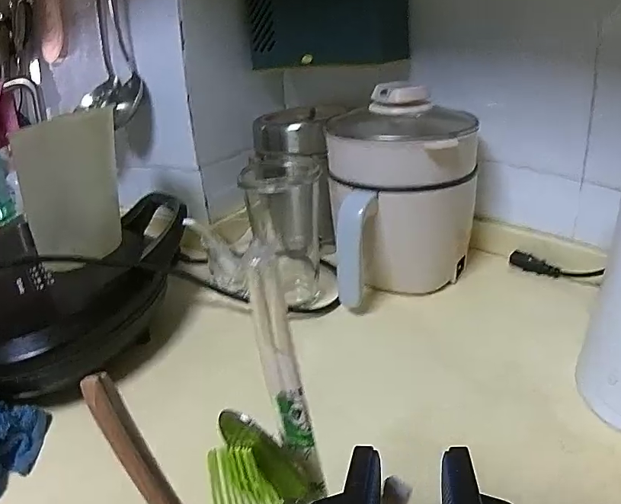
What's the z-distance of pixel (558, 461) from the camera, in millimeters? 294 millimeters, roughly.
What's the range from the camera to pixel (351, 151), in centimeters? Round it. About 47 centimeters.
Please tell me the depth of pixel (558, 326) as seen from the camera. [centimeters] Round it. 44 centimeters or so.
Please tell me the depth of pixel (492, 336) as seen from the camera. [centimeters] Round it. Looks like 44 centimeters.
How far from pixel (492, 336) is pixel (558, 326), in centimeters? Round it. About 8 centimeters.
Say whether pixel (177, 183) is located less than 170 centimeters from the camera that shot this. yes
